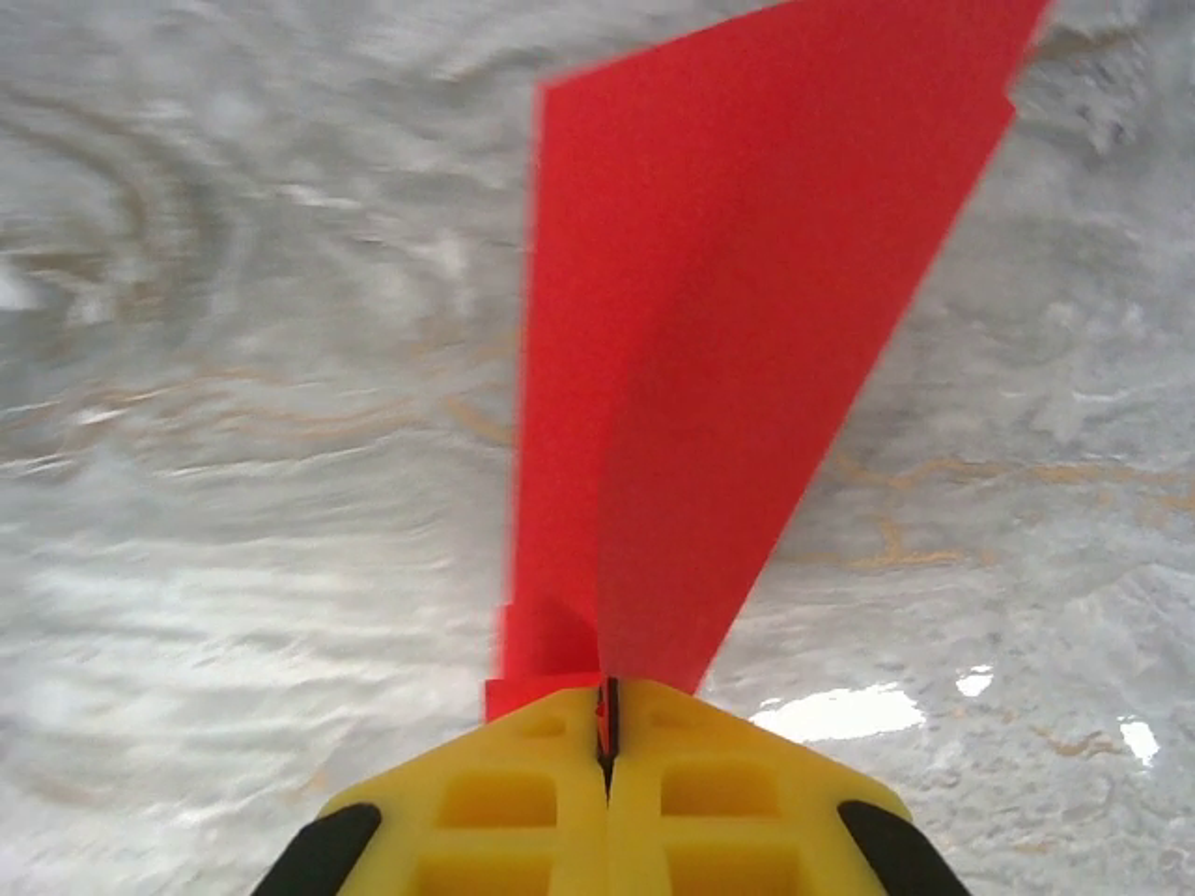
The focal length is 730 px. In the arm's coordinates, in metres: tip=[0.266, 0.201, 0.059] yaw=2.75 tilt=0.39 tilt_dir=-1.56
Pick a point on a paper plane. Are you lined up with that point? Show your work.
Paper plane: at (747, 318)
Going straight down, the gripper lands at: (648, 606)
Gap right in the picture ≈ 0.020 m
Gap up in the picture ≈ 0.056 m
Picture right, in the arm's axes = (cos(yaw), sin(yaw)) = (cos(2.75), sin(2.75)) = (-0.924, 0.382)
Picture up, in the arm's axes = (-sin(yaw), cos(yaw)) = (-0.382, -0.924)
Move = gap right × picture right + gap up × picture up = 0.020 × (-0.924, 0.382) + 0.056 × (-0.382, -0.924) = (-0.040, -0.044) m
New position = tip + move = (0.266, 0.201) + (-0.040, -0.044) = (0.226, 0.157) m
Distance to move = √((-0.040)² + (-0.044)²) = 0.059 m
Lined up (within 0.02 m)? 0.059 ≥ 0.02, so no
